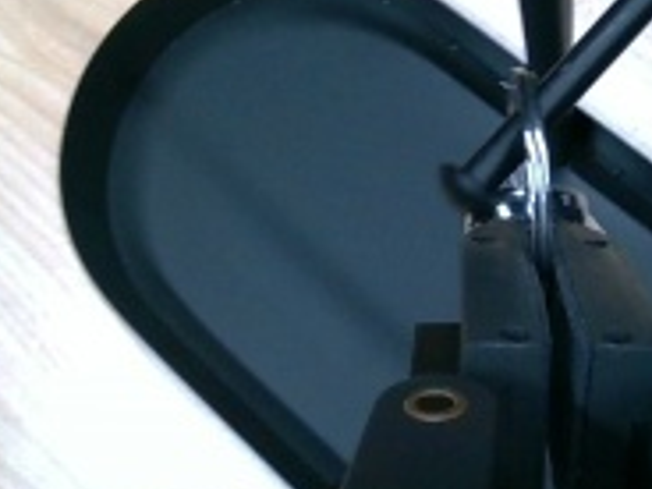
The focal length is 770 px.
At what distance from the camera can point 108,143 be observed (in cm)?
31.9

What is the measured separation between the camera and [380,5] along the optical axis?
0.972 ft

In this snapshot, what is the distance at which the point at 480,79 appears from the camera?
28.1 cm

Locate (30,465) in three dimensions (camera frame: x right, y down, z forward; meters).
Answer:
(-0.107, 0.083, 0.309)

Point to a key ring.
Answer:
(540, 161)

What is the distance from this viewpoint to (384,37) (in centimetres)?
29.5

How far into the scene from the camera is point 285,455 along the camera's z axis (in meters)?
0.278

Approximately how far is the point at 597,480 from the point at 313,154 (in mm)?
230

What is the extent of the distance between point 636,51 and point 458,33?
66 millimetres

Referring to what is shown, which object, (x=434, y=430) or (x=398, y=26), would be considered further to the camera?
(x=398, y=26)

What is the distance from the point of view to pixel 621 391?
0.073 meters

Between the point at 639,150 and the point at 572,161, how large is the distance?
0.025 m

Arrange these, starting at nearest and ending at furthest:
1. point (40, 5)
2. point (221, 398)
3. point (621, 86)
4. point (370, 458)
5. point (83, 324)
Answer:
1. point (370, 458)
2. point (621, 86)
3. point (221, 398)
4. point (83, 324)
5. point (40, 5)

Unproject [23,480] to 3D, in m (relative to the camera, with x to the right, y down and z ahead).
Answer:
(-0.110, 0.088, 0.309)

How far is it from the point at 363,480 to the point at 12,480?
11.10 inches

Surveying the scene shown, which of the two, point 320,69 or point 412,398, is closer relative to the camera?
point 412,398

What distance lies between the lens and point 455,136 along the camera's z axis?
0.922 ft

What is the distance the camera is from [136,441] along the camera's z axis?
29.8 cm
